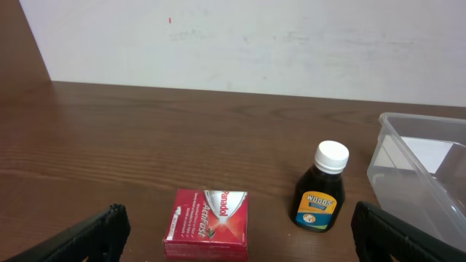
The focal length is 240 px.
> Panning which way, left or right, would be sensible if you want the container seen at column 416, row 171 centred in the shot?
right
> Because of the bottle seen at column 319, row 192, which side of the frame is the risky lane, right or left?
right
